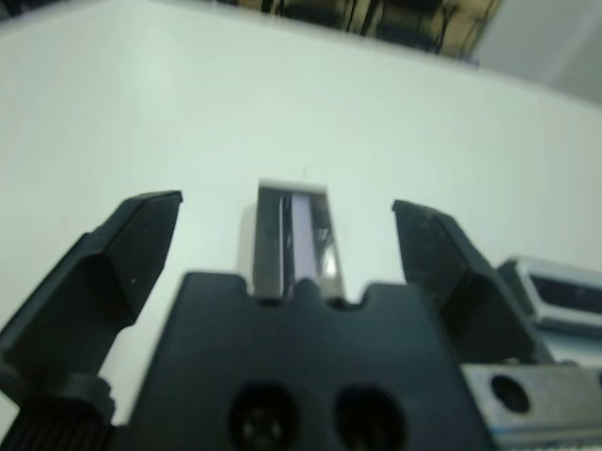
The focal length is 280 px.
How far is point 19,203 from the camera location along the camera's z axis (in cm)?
21.5

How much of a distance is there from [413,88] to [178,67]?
15.54 inches

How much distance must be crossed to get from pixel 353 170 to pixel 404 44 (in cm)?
196.8

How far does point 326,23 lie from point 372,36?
1.606 ft

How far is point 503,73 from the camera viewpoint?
2208 mm

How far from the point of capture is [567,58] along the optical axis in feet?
6.537

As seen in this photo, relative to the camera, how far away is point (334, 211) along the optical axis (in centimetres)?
25.3

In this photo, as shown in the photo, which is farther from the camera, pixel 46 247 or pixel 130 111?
pixel 130 111

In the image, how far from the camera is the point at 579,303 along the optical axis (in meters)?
0.192

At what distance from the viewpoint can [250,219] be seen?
0.776 ft

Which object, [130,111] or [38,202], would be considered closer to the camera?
[38,202]

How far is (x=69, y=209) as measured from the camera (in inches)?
8.55

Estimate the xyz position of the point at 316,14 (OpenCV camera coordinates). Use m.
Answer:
(0.205, -1.360, 1.767)

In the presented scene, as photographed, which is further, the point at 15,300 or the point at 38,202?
the point at 38,202

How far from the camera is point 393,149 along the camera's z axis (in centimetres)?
34.3

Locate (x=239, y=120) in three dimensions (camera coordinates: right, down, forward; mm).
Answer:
(-55, -131, 340)

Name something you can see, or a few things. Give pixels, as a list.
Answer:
- lid (304,234)

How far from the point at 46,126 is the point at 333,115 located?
332 millimetres
